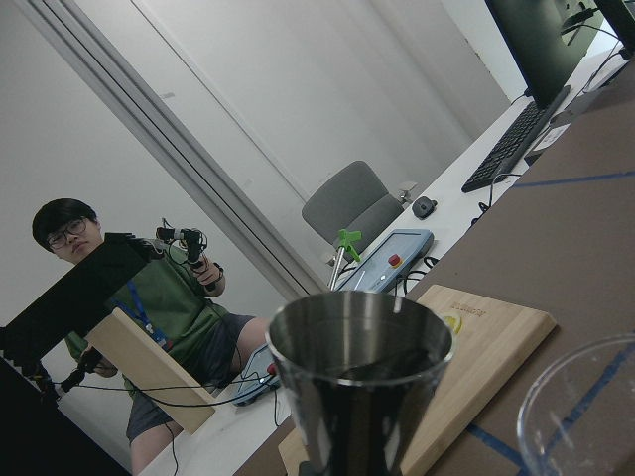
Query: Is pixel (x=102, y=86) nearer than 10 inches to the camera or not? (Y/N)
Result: N
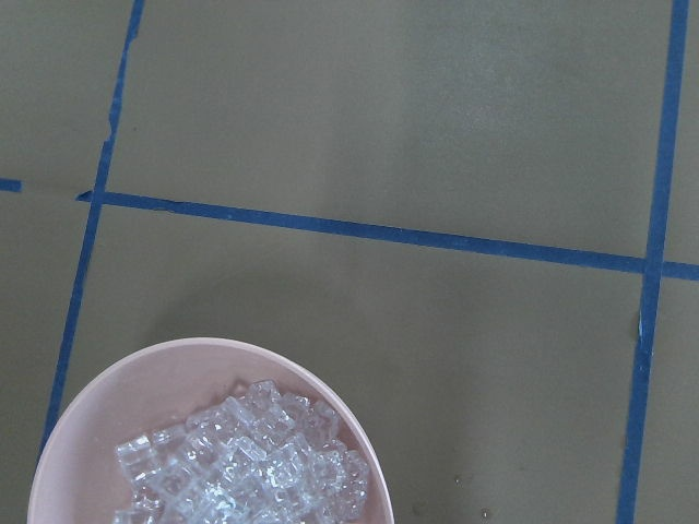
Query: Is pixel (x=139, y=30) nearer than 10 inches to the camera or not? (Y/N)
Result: N
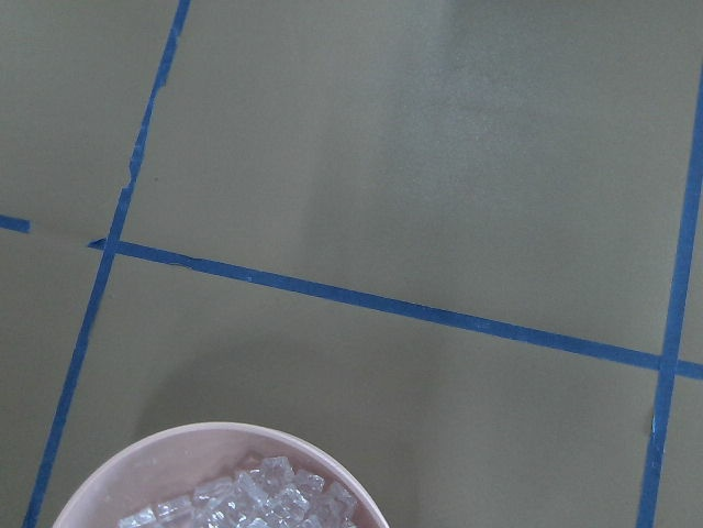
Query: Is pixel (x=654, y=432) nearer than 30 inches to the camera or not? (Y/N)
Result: Y
